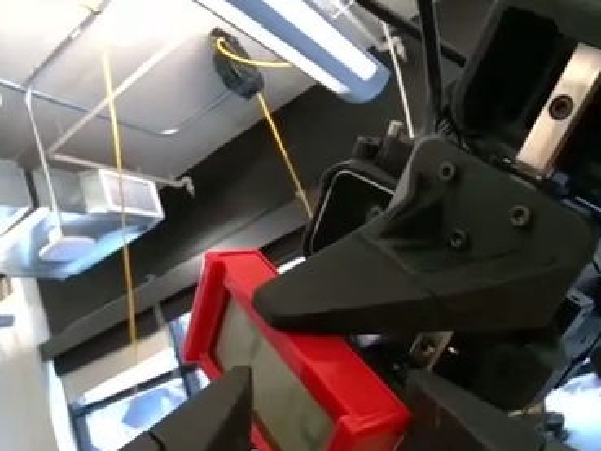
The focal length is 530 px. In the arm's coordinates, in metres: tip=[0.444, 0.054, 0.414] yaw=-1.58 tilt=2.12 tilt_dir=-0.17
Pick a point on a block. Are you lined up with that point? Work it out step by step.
Block: at (298, 399)
Spot straight below the gripper: (327, 390)
Offset right in the image ≈ -0.006 m
Offset up in the image ≈ 0.004 m
Image right, in the arm's axes = (cos(yaw), sin(yaw)) = (cos(-1.58), sin(-1.58)) = (-0.009, -1.000)
Image up, in the arm's axes = (-sin(yaw), cos(yaw)) = (1.000, -0.009)
Move = offset right × image right + offset up × image up = -0.006 × (-0.009, -1.000) + 0.004 × (1.000, -0.009) = (0.004, 0.006) m
Goal = tip + move = (0.444, 0.054) + (0.004, 0.006) = (0.448, 0.060) m
Distance to move = √(0.004² + 0.006²) = 0.007 m
Lined up (within 0.02 m)? 0.007 < 0.02, so yes
